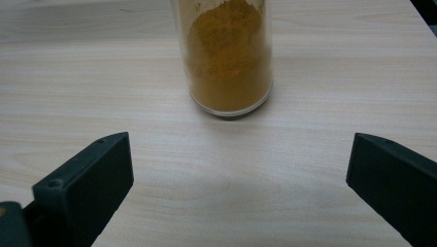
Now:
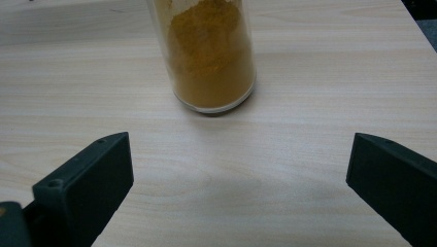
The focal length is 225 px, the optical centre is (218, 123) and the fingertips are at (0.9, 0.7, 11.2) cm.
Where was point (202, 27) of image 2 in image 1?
[224, 30]
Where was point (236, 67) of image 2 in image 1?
[256, 72]
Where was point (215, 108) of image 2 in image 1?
[232, 112]
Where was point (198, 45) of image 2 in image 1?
[219, 49]
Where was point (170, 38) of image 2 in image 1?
[191, 40]
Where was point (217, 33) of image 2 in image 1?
[239, 37]
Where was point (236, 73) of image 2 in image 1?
[256, 77]
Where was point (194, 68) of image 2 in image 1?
[214, 71]
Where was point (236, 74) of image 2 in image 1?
[256, 78]
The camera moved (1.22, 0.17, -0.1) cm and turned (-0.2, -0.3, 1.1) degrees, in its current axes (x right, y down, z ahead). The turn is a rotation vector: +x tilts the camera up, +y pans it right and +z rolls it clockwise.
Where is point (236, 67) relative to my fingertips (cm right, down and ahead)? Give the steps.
In image 1: (256, 72)
Lens distortion: small
Corrected for the turn = (256, 72) rotated by (0.2, 0.3, -1.1) degrees = (256, 70)
Shift in x = 256 − 236 = 20 px
Pixels from centre = 256 − 218 = 38 px
Depth = (focal length × move right − pixels from centre × move ahead) / shift = (225 × 1.22 − 38 × (-0.1)) / 20 = (274.5 − (-3.8)) / 20 = 278.3 / 20 = 13.9 cm
Right of the camera = (x − centre x) × depth / focal length = (236 − 218) × 13.9 / 225 = 1.1 cm
Down from the camera = (y − centre y) × depth / focal length = (67 − 123) × 13.9 / 225 = -3.5 cm
Offset = (right, down, depth) − fingertips = (1.1, -3.5, 13.9) − (0.9, 0.7, 11.2) = (0.2, -4.2, 2.7) cm
Would the fingertips close on that exact spot? no
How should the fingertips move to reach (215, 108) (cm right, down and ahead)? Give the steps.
In image 1: (232, 112)
Lens distortion: small
Corrected for the turn = (232, 112) rotated by (0.2, 0.3, -1.1) degrees = (233, 111)
Shift in x = 233 − 215 = 18 px
Pixels from centre = 233 − 218 = 15 px
Depth = (focal length × move right − pixels from centre × move ahead) / shift = (225 × 1.22 − 15 × (-0.1)) / 18 = (274.5 − (-1.5)) / 18 = 276 / 18 = 15.3 cm
Right of the camera = (x − centre x) × depth / focal length = (215 − 218) × 15.3 / 225 = -0.2 cm
Down from the camera = (y − centre y) × depth / focal length = (108 − 123) × 15.3 / 225 = -1.0 cm
Offset = (right, down, depth) − fingertips = (-0.2, -1.0, 15.3) − (0.9, 0.7, 11.2) = (-1.1, -1.7, 4.1) cm
Would the fingertips close on that exact spot? no
